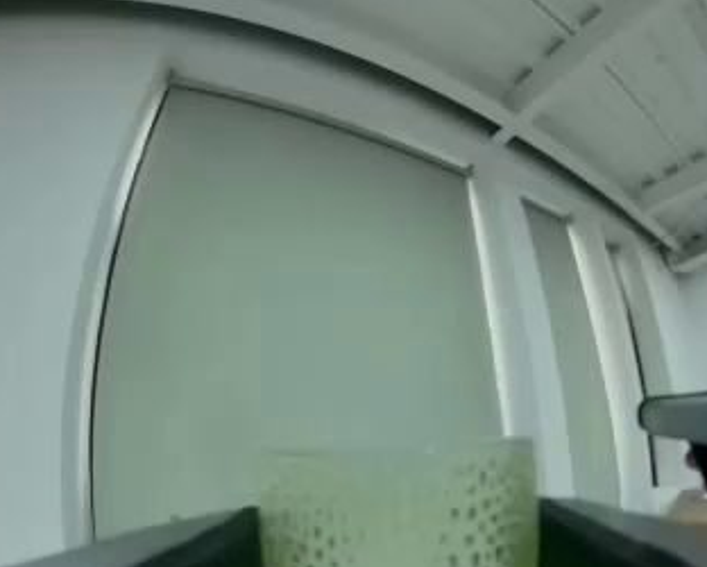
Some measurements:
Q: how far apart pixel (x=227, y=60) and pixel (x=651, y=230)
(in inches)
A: About 161 inches
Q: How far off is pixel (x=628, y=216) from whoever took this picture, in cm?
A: About 303 centimeters
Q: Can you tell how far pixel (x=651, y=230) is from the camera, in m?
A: About 2.98 meters
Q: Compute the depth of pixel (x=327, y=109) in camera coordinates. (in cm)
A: About 177 centimeters
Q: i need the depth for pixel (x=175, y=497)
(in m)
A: About 0.86 meters
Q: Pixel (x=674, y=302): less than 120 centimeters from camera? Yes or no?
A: No
